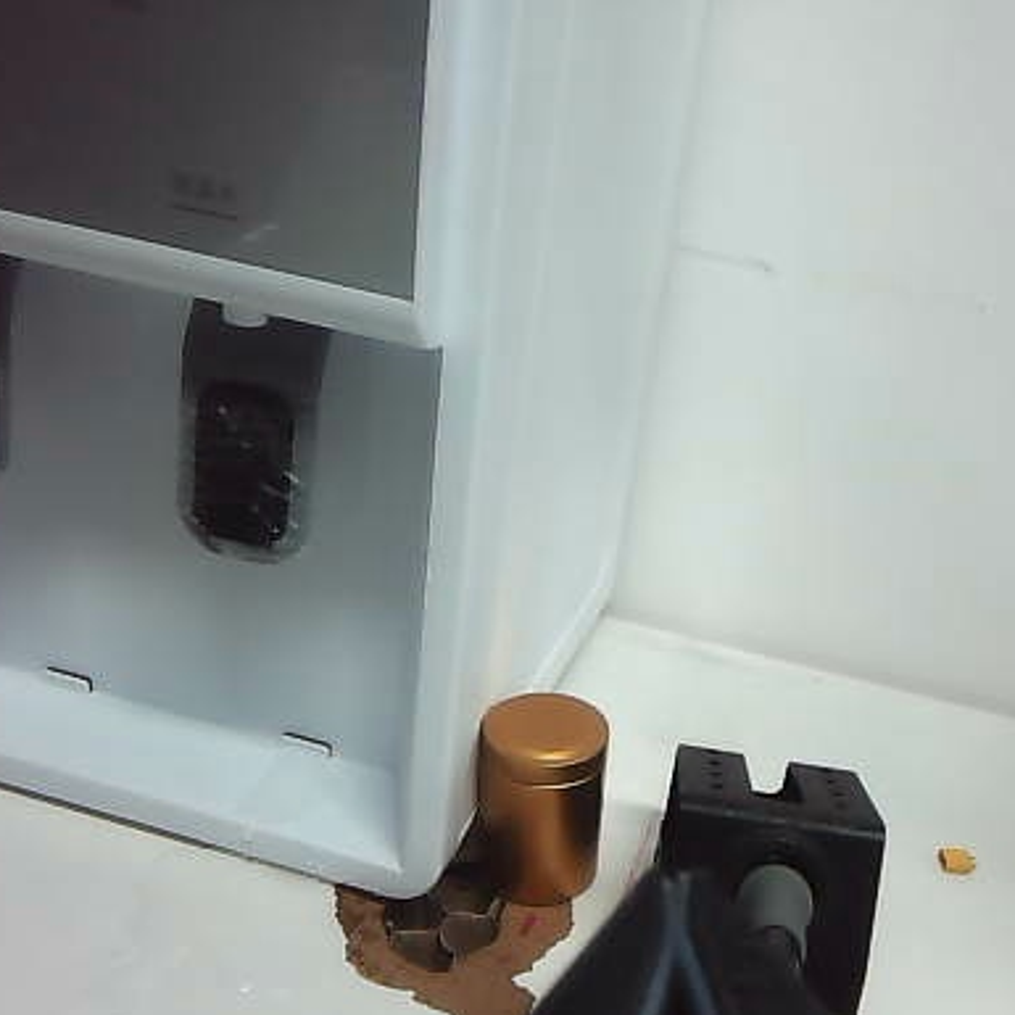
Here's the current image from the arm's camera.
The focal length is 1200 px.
Q: how wide the copper cylinder is? A rough figure will do.
A: It measures about 4cm.
Q: Report the longest visible dimension of the copper cylinder. A rough figure will do.
A: I make the copper cylinder about 8cm.
Q: Guess how far the copper cylinder is from the lens. A rough figure will do.
A: Maybe 42cm.
